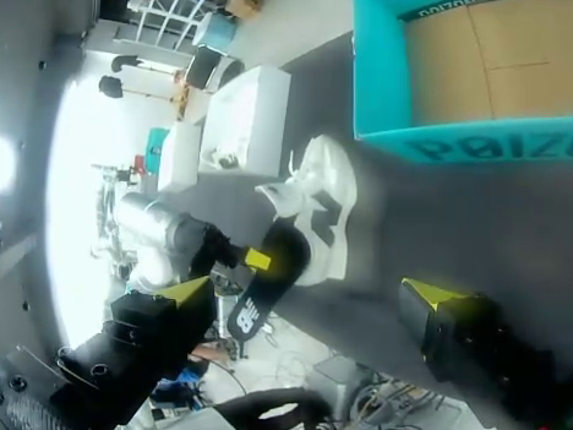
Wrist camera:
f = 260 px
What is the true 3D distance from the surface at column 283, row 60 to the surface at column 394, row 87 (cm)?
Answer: 209 cm.
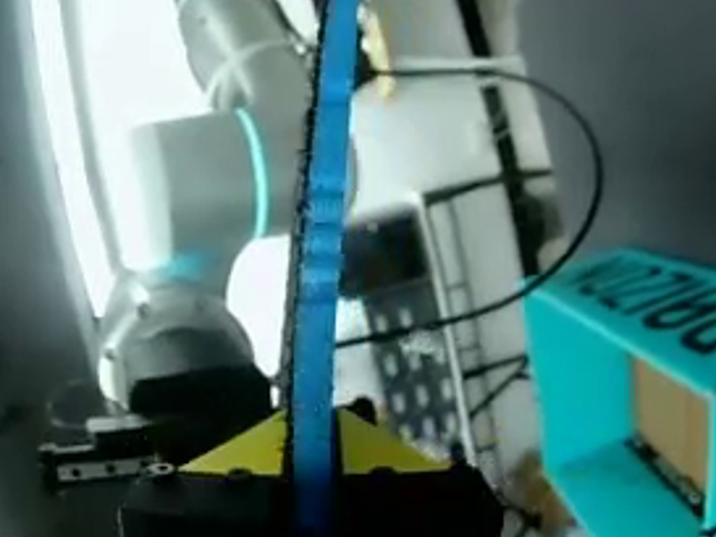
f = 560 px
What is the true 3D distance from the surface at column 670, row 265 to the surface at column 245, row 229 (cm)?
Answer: 44 cm.
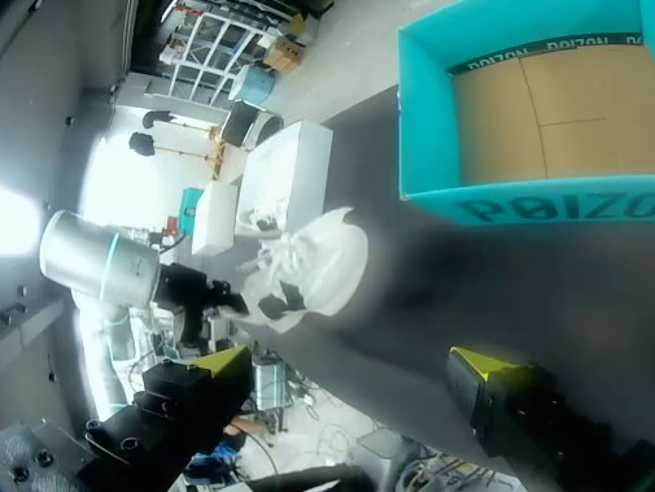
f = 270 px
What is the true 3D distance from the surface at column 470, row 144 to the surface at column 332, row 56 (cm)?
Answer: 255 cm.
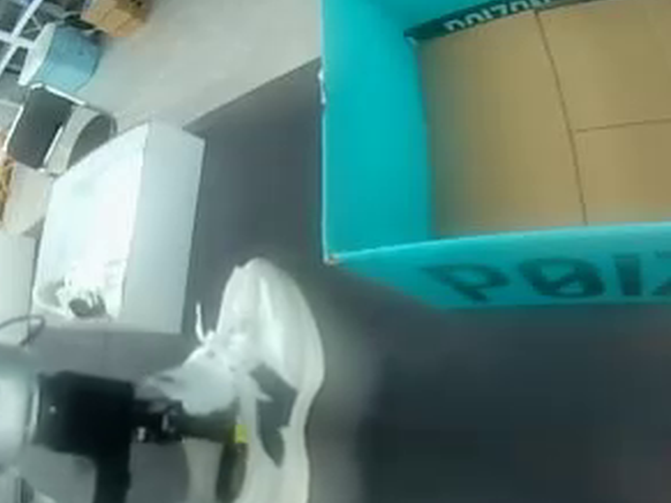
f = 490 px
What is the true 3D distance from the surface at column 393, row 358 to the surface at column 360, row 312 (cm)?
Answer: 6 cm.
